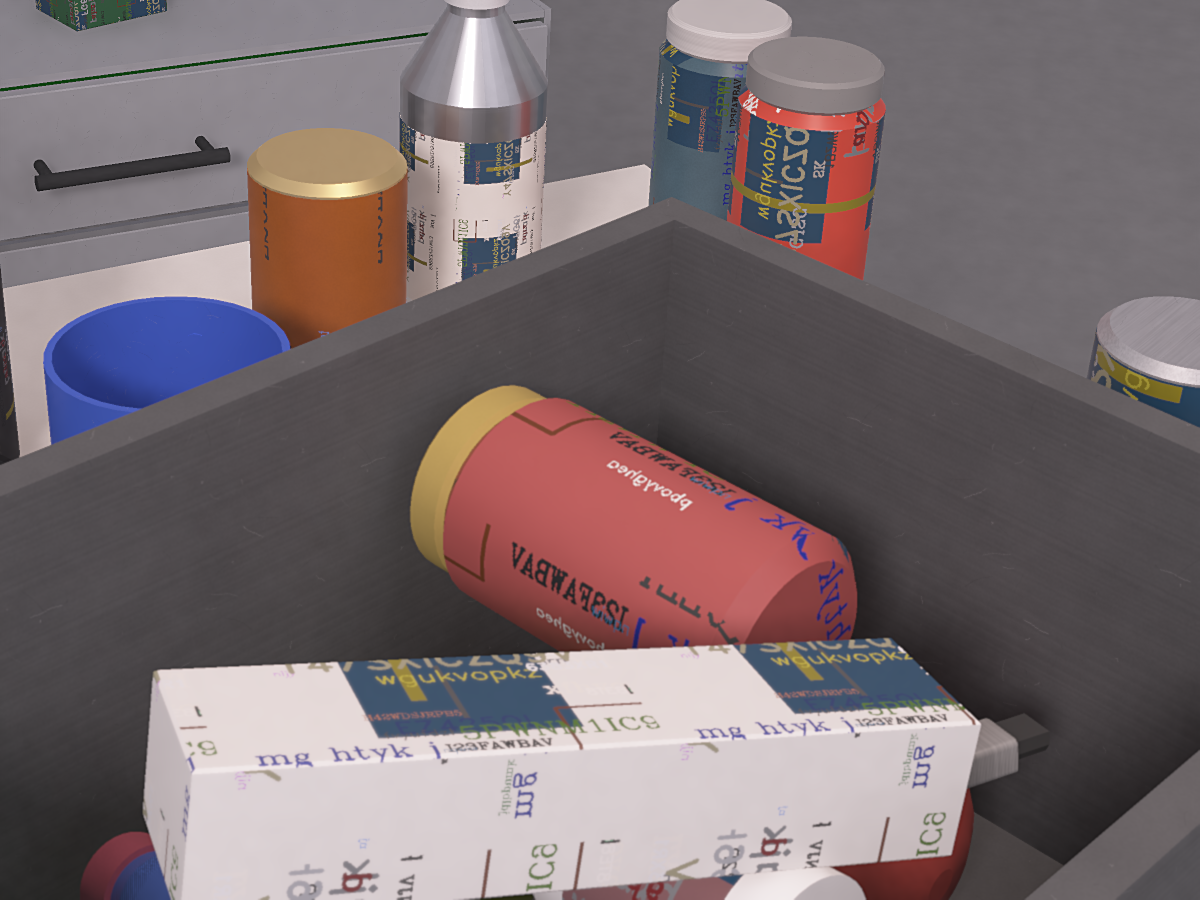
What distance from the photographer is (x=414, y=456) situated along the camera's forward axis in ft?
2.200

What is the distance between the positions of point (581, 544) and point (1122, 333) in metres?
0.266

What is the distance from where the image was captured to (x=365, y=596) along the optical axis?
68.1cm

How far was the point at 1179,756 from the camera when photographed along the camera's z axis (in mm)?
649

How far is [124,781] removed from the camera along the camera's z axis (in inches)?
24.87

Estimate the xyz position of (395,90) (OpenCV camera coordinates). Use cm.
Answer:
(-15.2, -26.6, 155.8)

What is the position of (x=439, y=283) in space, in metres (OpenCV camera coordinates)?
(-0.075, -0.078, 0.980)

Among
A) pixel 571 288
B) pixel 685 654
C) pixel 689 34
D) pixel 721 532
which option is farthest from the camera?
pixel 689 34

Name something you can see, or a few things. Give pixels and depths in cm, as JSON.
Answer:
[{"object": "box", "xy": [549, 770], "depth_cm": 46.6}]

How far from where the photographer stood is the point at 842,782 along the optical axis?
0.498 meters

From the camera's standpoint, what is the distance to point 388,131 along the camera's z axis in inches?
61.88

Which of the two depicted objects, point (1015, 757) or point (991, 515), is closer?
point (1015, 757)

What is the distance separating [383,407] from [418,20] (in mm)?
967

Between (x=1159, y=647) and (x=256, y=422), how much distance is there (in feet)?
0.920

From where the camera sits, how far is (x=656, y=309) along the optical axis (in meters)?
0.735

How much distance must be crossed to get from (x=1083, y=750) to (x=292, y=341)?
0.378 metres

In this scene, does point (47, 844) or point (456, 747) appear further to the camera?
point (47, 844)

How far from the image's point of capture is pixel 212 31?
4.995 ft
